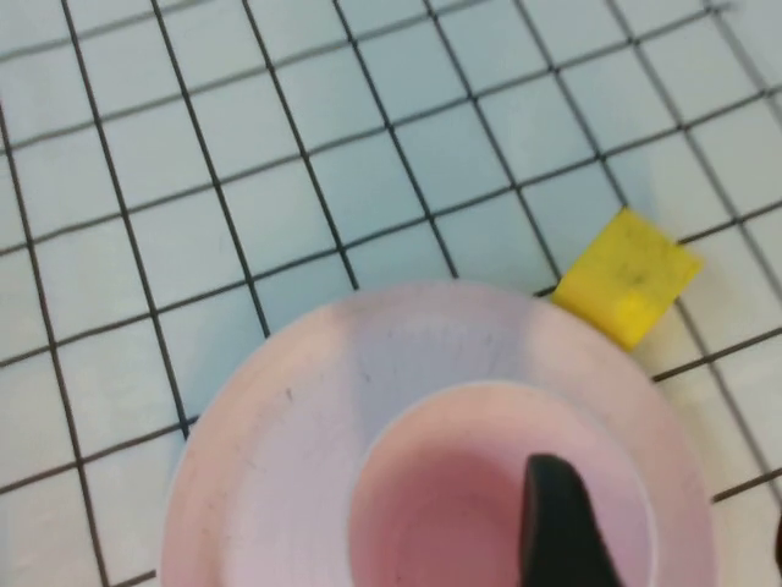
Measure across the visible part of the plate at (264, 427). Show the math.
Actual size ≈ 17.8 cm
Edges: (192, 434), (684, 434)
Size in the image = 684 − 192 = 492 px
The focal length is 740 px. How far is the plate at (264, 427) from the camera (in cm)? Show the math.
Distance = focal length × actual size ÷ size in the image = 740 × 17.8 ÷ 492 = 26.8 cm
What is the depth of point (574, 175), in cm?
31.6
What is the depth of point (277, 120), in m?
0.331
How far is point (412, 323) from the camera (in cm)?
28.6
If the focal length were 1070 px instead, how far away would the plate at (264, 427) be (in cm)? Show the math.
Distance = focal length × actual size ÷ size in the image = 1070 × 17.8 ÷ 492 = 38.7 cm
